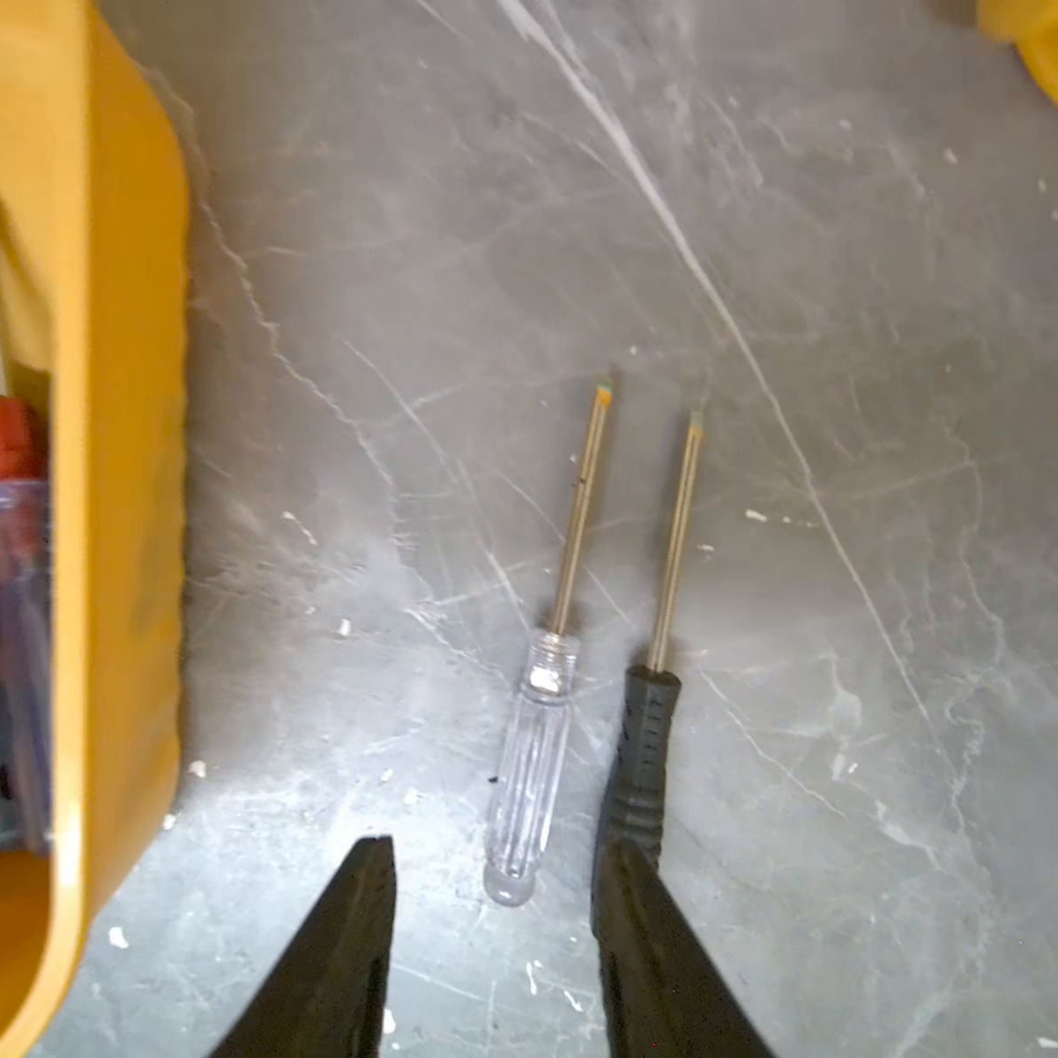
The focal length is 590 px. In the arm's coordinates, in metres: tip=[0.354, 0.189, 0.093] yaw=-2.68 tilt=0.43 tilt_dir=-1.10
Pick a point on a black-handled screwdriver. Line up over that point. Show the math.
Black-handled screwdriver: at (645, 751)
Going straight down, the gripper lands at: (480, 701)
Error right in the image ≈ 0.046 m
Error up in the image ≈ -0.008 m
Image right, in the arm's axes = (cos(yaw), sin(yaw)) = (cos(-2.68), sin(-2.68)) = (-0.895, -0.445)
Image up, in the arm's axes = (-sin(yaw), cos(yaw)) = (0.445, -0.895)
Move = error right × image right + error up × image up = 0.046 × (-0.895, -0.445) + (-0.008) × (0.445, -0.895) = (-0.045, -0.013) m
New position = tip + move = (0.354, 0.189) + (-0.045, -0.013) = (0.309, 0.176) m
Length of the move = √((-0.045)² + (-0.013)²) = 0.047 m
Already lined up (within 0.02 m)? 0.047 ≥ 0.02, so no
